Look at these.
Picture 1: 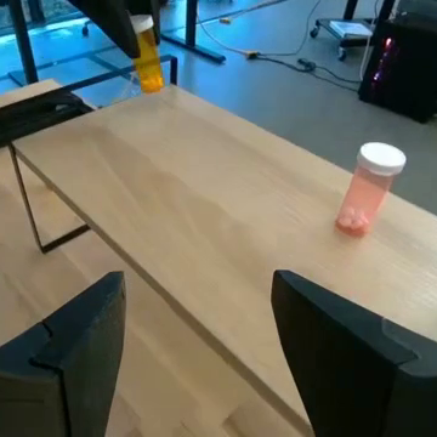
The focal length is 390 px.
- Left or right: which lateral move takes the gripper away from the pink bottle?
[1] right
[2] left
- 2
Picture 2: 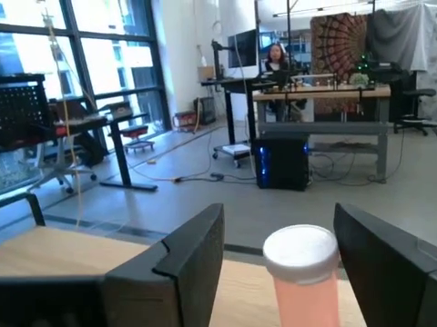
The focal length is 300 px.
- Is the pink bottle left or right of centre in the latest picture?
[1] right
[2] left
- 1
